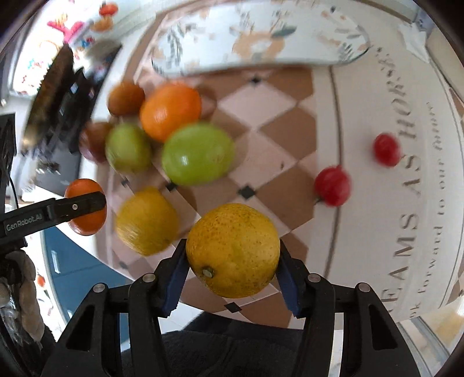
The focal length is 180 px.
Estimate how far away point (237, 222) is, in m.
0.090
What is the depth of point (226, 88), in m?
0.166
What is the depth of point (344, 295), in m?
0.060
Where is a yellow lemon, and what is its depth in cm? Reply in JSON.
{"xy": [233, 249], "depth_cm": 8.2}
